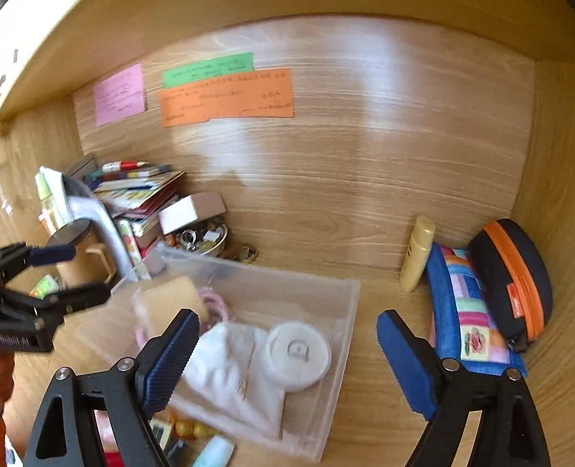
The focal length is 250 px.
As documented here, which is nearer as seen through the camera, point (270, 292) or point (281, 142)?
point (270, 292)

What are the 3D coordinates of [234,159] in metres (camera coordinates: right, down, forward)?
(-0.074, -0.104, 0.333)

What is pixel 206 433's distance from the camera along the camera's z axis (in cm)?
15.7

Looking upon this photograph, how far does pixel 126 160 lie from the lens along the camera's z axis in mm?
378

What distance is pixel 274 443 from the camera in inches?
4.34

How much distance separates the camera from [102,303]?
134 millimetres

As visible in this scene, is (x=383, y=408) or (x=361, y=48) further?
(x=361, y=48)

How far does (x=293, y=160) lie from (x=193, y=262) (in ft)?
0.59

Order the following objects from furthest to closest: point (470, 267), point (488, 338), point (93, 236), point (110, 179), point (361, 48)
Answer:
1. point (110, 179)
2. point (93, 236)
3. point (470, 267)
4. point (361, 48)
5. point (488, 338)

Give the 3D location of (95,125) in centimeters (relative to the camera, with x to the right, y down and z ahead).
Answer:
(-37.8, -22.1, 34.8)

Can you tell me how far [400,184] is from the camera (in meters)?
0.29

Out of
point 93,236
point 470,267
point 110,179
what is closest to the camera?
point 470,267

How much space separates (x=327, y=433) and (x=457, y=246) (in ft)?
1.01

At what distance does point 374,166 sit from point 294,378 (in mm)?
253

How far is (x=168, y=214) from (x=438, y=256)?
1.194ft

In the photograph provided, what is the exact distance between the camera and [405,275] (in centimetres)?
30.6

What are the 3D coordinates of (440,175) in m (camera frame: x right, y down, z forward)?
(0.191, -0.076, 0.265)

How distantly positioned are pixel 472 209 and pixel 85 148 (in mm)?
713

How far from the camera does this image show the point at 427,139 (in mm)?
249

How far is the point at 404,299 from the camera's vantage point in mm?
300

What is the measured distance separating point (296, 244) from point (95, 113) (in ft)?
1.53

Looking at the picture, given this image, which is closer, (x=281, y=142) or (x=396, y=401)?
(x=396, y=401)

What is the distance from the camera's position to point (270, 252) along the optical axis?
1.290 ft
